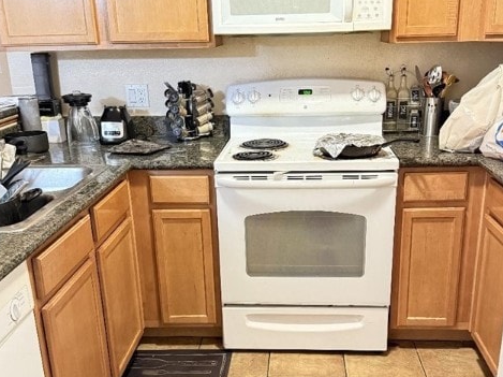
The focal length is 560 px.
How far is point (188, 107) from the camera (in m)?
2.741
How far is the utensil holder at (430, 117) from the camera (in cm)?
268.2
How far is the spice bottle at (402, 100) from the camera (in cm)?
280.3
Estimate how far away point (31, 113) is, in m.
2.684
